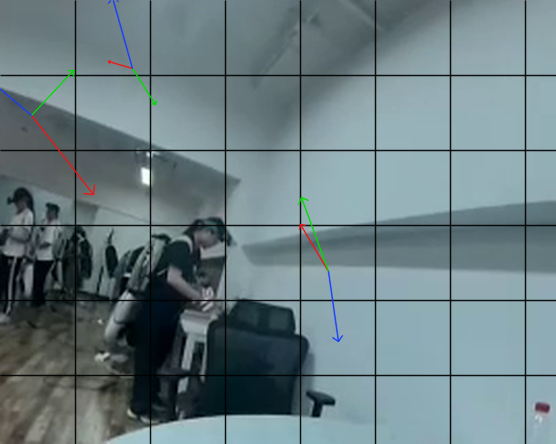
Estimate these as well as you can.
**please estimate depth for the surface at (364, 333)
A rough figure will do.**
1.3m.

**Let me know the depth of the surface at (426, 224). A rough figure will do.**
1.1m.

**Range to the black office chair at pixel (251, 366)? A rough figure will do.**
1.5m.

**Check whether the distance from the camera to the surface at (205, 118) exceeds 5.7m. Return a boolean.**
False

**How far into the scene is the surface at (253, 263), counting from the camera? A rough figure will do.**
3.1m.

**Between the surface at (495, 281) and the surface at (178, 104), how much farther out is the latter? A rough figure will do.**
2.4m.

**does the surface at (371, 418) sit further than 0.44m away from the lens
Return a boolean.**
True

